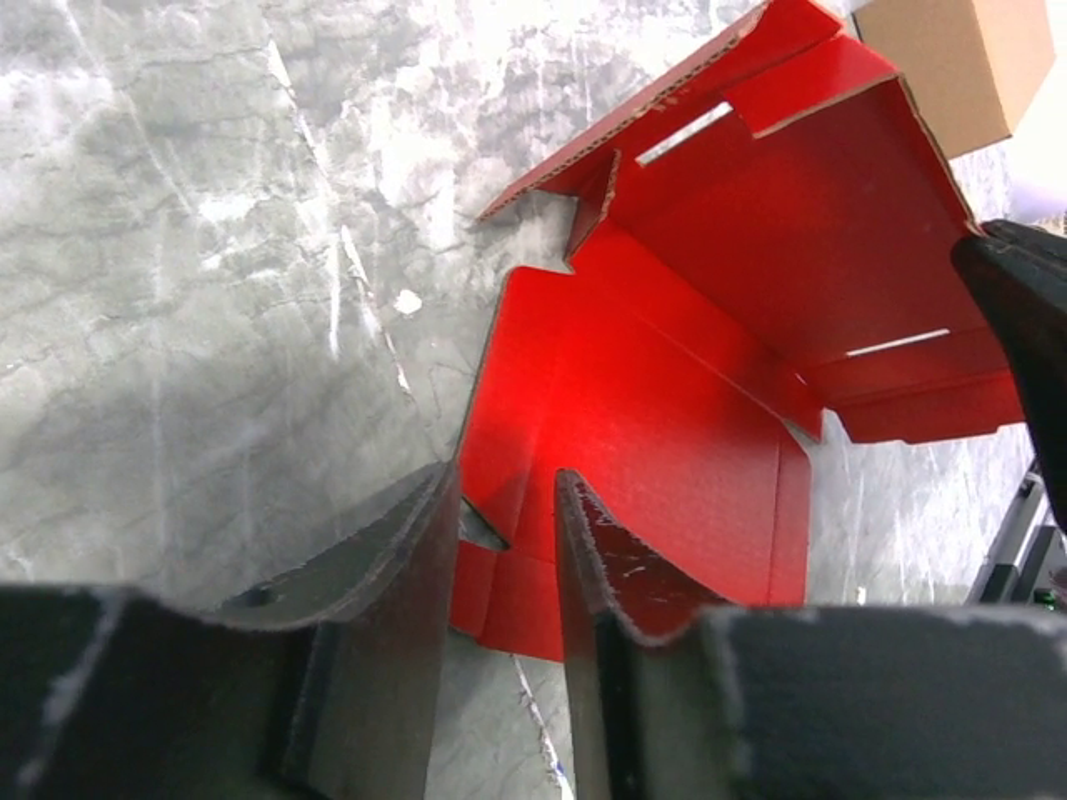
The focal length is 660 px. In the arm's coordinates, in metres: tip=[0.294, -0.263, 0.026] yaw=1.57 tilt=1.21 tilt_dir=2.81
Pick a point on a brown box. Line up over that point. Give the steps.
Brown box: pixel (976, 59)
Where the gripper would land: (478, 484)
Error right in the image ≈ 0.254 m
Error up in the image ≈ 0.222 m
Image right, in the arm's axes = (cos(yaw), sin(yaw)) = (cos(1.57), sin(1.57)) = (0.001, 1.000)
Image up, in the arm's axes = (-sin(yaw), cos(yaw)) = (-1.000, 0.001)
Move = error right * image right + error up * image up = 0.254 * (0.001, 1.000) + 0.222 * (-1.000, 0.001) = (-0.222, 0.254) m
New position = tip + move = (0.294, -0.263) + (-0.222, 0.254) = (0.072, -0.009) m
Distance to move = sqrt((-0.222)^2 + 0.254^2) = 0.337 m
Lined up before the move (within 0.02 m)? 0.337 >= 0.02, so no
